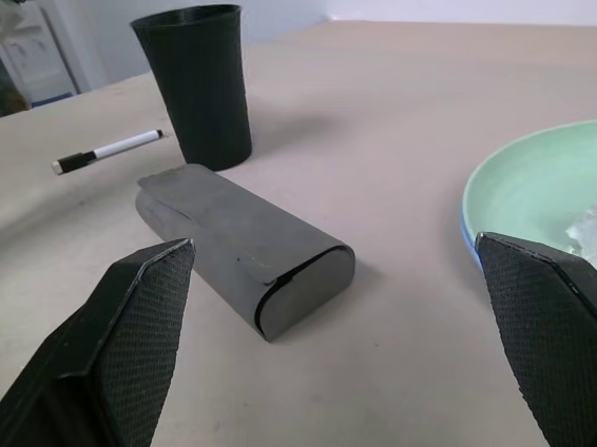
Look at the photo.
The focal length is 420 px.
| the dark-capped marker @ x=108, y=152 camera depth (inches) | 16.4 |
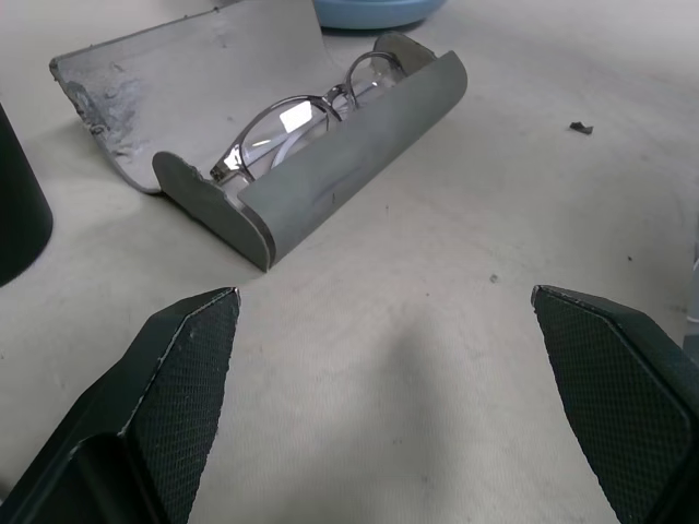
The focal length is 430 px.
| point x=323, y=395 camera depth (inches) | 5.0 |
